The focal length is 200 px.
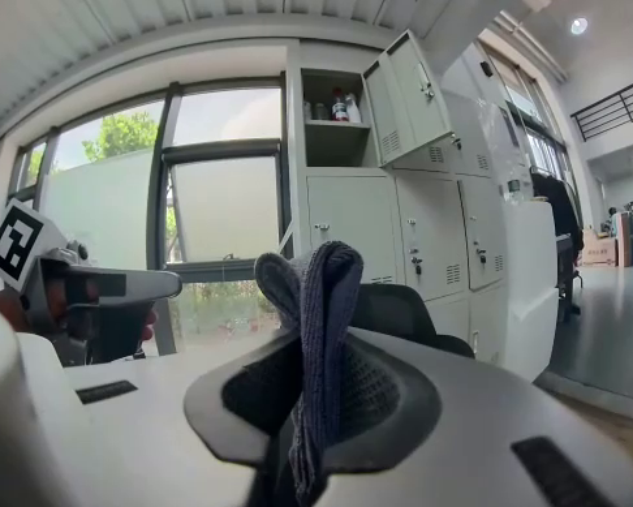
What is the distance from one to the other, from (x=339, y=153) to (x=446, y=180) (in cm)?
46.2

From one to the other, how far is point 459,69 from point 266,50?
1977mm

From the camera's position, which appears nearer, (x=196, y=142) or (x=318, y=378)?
(x=318, y=378)

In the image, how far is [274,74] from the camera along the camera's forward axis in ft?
4.178

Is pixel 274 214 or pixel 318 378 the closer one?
pixel 318 378

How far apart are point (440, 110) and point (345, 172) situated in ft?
1.084

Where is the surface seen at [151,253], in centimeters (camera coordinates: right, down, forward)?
(-110.0, 2.7, 111.2)

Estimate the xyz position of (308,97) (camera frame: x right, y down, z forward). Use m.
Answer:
(-0.037, -0.660, 0.691)

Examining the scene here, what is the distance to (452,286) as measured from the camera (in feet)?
2.112

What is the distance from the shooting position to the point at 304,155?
564 millimetres

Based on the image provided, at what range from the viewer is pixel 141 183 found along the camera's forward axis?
1161 mm

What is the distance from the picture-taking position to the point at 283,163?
1.270 m

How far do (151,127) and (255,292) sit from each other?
160.2cm

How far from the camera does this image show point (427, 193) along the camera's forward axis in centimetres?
63.2

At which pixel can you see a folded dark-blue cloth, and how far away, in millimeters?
(314, 286), 93 millimeters

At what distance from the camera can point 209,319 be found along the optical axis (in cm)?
129.0

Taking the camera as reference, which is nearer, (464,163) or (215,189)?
(464,163)

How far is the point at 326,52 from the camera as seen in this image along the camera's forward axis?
1069 millimetres
